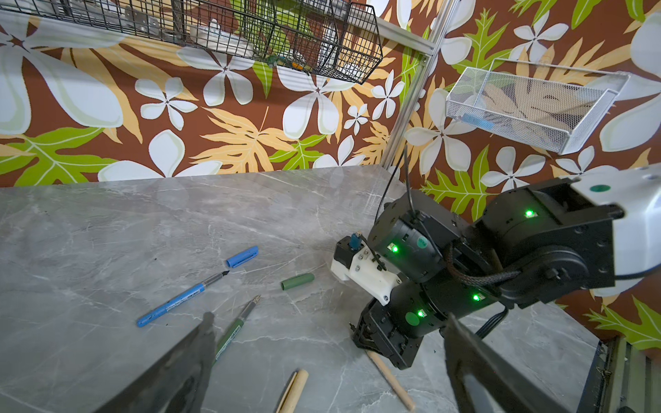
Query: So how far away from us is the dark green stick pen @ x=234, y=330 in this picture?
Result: 0.304 meters
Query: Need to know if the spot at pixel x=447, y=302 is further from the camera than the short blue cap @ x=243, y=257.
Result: No
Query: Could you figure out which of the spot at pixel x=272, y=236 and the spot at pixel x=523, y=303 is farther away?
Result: The spot at pixel x=272, y=236
